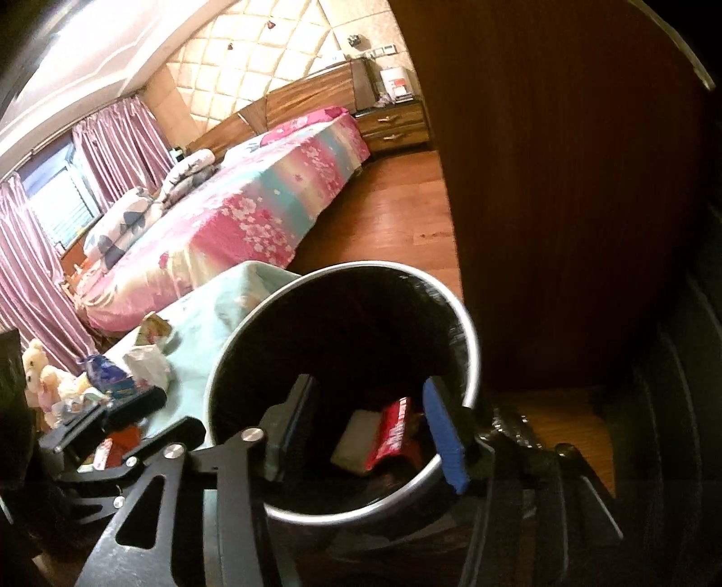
Input: please estimate depth for the point at <449, 136>
Output: 226 millimetres
Input: Is the round bin @ <469, 343> more distant from the camera than 70 millimetres?
Output: yes
Input: between the point at <256, 132> and the point at <504, 350> which is further from camera
Output: the point at <256, 132>
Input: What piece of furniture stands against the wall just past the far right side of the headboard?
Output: A wooden nightstand with drawers
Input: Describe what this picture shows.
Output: A tilted view of a bedroom from a gripper camera shows black gripper fingers over a round dark bin with a red wrapper inside, and a bed with a colorful floral cover in the background.
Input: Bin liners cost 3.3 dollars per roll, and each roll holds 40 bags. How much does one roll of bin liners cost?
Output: One roll of bin liners costs 3.3 dollars.
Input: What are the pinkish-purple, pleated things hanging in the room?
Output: They are curtains hanging by the window.
